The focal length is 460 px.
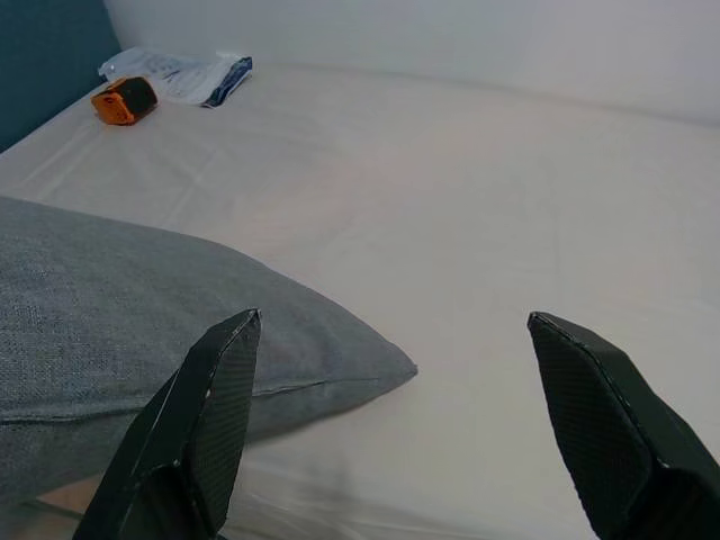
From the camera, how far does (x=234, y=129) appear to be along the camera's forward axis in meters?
0.809

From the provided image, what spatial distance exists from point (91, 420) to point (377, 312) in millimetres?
353

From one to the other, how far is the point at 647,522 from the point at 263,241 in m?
0.550

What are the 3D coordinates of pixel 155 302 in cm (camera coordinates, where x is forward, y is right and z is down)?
(22.4, -10.0, 1.8)

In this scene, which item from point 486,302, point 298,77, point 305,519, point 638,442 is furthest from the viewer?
point 298,77

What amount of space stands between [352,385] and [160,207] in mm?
444

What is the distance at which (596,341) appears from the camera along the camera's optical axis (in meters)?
0.090

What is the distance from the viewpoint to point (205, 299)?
24.3 cm

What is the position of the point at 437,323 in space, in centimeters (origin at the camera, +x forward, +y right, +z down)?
(49.1, 8.3, 6.2)

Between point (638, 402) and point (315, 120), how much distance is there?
798 millimetres

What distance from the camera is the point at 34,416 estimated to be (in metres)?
0.158

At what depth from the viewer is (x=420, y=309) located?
1.651 feet

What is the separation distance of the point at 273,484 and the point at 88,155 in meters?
0.678

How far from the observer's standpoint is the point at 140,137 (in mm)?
819

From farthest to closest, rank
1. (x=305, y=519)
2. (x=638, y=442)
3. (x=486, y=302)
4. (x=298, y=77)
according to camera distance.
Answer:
(x=298, y=77), (x=486, y=302), (x=305, y=519), (x=638, y=442)

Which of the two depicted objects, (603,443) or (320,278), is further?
(320,278)

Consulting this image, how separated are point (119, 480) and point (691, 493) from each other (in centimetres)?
8.1

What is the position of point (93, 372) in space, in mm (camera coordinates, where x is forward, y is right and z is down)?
(173, -101, 41)

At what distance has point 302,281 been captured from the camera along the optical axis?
0.534 metres

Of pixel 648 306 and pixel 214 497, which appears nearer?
pixel 214 497

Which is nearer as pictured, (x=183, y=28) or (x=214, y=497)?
(x=214, y=497)

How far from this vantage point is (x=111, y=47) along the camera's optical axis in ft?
3.168

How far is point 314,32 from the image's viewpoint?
906 mm
